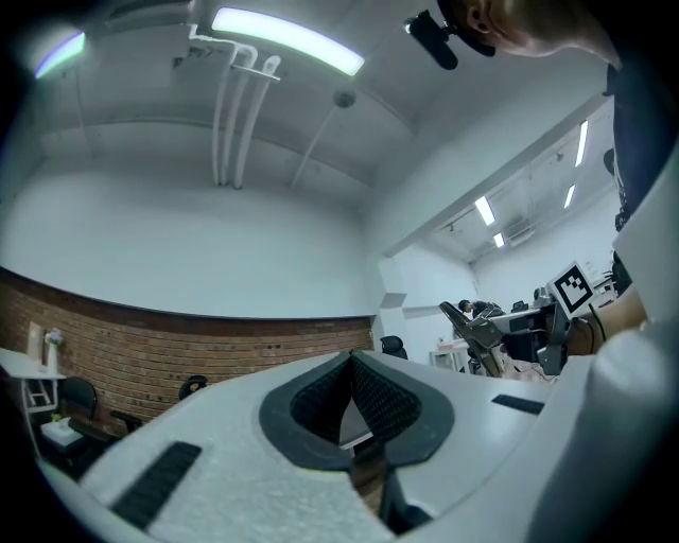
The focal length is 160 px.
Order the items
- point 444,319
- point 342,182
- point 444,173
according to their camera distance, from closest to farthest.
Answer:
1. point 444,173
2. point 342,182
3. point 444,319

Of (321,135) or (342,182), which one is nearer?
(321,135)

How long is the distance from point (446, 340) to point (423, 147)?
301.9cm

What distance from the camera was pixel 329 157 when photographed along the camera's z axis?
180.5 centimetres

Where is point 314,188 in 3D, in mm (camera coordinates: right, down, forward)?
(-416, -1162, 2064)

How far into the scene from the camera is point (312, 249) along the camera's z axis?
1.704 m

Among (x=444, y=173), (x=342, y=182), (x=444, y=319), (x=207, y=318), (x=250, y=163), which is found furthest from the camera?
(x=444, y=319)

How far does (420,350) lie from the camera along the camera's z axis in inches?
84.70

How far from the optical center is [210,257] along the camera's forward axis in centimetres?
109.2

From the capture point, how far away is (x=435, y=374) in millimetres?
68

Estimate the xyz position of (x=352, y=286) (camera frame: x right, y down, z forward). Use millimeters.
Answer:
(93, 173, 1796)

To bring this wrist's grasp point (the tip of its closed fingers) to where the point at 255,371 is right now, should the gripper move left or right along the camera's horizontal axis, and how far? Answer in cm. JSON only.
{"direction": "left", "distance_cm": 71.0}

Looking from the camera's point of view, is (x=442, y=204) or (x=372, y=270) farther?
(x=372, y=270)

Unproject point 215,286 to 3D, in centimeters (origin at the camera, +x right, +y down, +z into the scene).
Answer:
(-99.0, 11.8, 103.9)

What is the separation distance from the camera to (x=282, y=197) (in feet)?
5.813

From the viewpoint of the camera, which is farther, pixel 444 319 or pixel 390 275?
pixel 444 319

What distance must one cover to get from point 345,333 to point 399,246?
3.939 feet

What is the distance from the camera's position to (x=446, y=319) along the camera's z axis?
293.9 centimetres

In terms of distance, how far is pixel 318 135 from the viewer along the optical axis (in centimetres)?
135.1

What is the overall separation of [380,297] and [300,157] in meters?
1.892

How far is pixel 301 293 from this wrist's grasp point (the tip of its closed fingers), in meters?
1.384

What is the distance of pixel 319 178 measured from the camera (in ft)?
6.375

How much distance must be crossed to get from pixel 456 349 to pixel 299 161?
3.239 metres

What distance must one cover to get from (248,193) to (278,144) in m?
0.636

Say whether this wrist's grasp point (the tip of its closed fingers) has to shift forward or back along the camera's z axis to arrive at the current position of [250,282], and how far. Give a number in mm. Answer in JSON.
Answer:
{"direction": "forward", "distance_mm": 1103}

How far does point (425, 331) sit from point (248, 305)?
8.376ft

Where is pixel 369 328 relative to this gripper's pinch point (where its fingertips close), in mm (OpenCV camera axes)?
(292, 624, 1728)
